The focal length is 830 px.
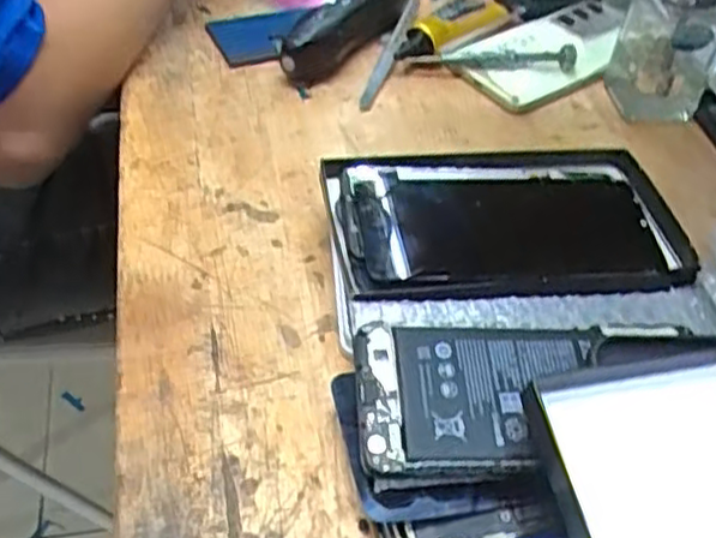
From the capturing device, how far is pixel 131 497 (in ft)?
1.123

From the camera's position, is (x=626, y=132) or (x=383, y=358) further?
(x=626, y=132)

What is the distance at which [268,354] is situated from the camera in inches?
15.78

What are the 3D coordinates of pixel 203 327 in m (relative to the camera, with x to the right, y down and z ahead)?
(-0.076, 0.028, 0.406)

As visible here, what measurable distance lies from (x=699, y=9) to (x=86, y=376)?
90.6 centimetres

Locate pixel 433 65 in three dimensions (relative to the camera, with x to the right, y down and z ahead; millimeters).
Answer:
(50, -134, 550)

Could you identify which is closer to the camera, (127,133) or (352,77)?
(127,133)

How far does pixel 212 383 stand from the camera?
38.8 cm

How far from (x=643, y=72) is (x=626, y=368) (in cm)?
25.2

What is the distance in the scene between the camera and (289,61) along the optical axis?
52.1 cm

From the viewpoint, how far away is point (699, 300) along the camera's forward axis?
41.6 centimetres

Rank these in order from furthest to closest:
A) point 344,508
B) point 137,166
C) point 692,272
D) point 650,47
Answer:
point 650,47 > point 137,166 > point 692,272 > point 344,508

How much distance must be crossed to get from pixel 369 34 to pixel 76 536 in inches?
30.30

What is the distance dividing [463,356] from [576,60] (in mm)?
286

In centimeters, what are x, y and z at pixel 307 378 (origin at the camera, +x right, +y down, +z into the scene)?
(-2.4, 5.3, 39.9)

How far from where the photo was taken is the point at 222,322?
16.21 inches

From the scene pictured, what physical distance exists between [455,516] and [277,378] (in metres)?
0.105

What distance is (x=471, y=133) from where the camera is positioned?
0.536 m

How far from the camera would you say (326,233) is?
0.455 m

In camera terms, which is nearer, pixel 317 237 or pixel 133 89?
pixel 317 237

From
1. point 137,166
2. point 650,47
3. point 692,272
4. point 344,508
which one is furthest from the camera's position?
point 650,47

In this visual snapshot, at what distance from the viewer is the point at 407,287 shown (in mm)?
398

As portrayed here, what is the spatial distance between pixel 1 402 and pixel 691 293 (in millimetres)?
1002
